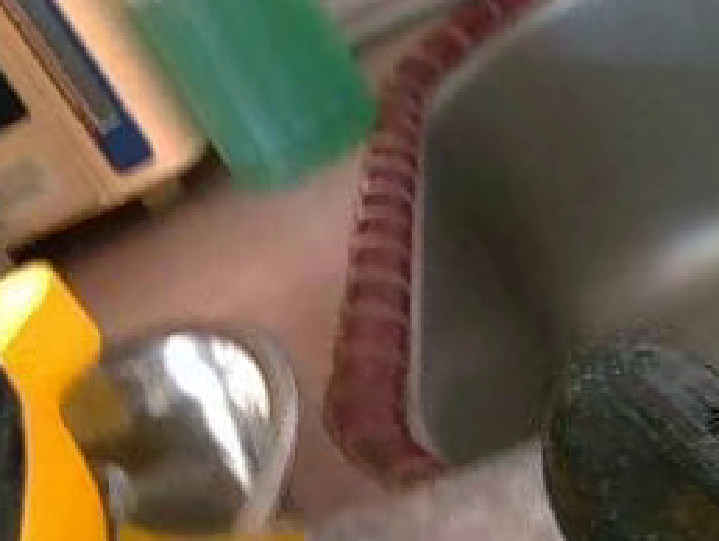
How far into the scene is the spot at pixel (611,246), counting from the camera (inches)? Round it. Spell it out.
Nineteen inches.
I want to know how far the spot at pixel (536,327) is from the spot at pixel (48,4). In inches, please. Round it. Spell it out.
Eight inches.
Give me the range from the camera to the spot at pixel (372,299). In inches, please. Round it. Spell it out.
Twelve inches.
How far off is the spot at pixel (444,411) from the spot at pixel (204,48) (inches)? Round it. Spell it out.
Six inches.
Guess how far the spot at pixel (48,4) is from the lens. In inches, please. Round it. Spell it out.
Fifteen inches.
If I drew a straight line from the spot at pixel (611,246) to the spot at pixel (266,536), how long would it be (inches)? Round it. Spell it out.
Fourteen inches.
Am I right that the spot at pixel (204,48) is closer to the camera than the spot at pixel (444,411), or not? Yes or no?
No.
